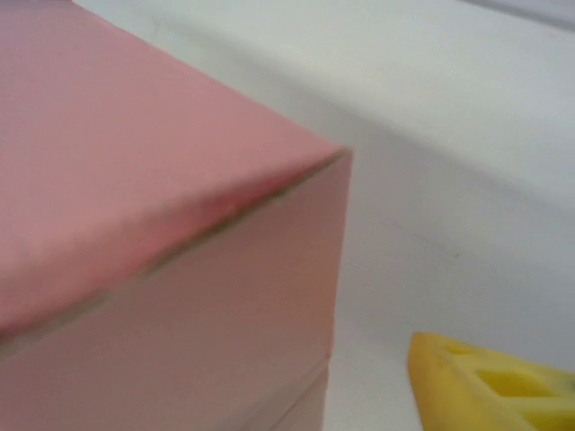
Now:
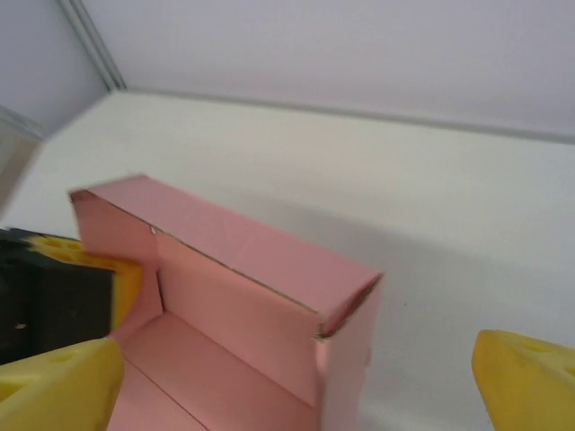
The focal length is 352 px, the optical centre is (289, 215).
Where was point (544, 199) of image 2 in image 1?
out of view
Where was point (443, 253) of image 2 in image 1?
[524, 205]
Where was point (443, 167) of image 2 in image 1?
[559, 88]
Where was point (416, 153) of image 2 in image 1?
[525, 63]
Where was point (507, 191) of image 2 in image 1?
out of view
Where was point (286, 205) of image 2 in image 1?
[335, 102]
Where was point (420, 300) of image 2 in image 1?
[478, 257]
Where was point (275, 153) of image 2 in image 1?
[335, 31]
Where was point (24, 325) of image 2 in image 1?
moved
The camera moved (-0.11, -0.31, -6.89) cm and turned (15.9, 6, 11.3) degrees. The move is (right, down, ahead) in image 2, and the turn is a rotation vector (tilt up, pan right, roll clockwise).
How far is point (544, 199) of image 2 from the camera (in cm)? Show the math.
Match in image 1: out of view, so can't triangulate
Depth ≈ 36.0 cm
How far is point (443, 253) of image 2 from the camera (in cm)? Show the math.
Match in image 1: (524, 205)
Lens distortion: small
Corrected for the turn = (524, 205) rotated by (-15.9, -6, -11.3) degrees = (480, 261)
Parallax in x = 480 − 443 = 37 px
Pixels from centre = 480 − 289 = 191 px
Depth = (focal length × move right − pixels from centre × move ahead) ÷ parallax = (352 × (-0.11) − 191 × (-6.89)) ÷ 37 = (-38.72 − (-1315.99)) ÷ 37 = 1277.27 ÷ 37 = 34.5 cm
